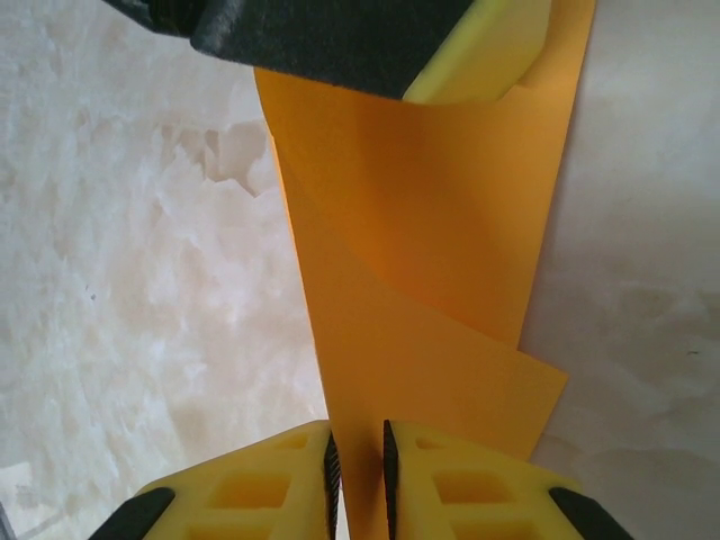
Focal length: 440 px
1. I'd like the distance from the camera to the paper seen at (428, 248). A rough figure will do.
Roughly 13 centimeters
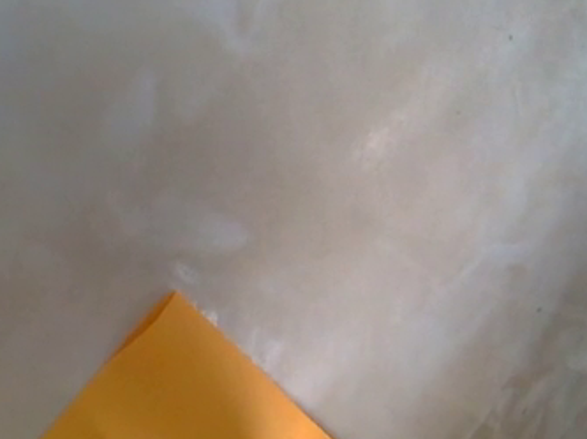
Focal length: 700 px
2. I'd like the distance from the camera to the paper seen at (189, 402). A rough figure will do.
Roughly 9 centimeters
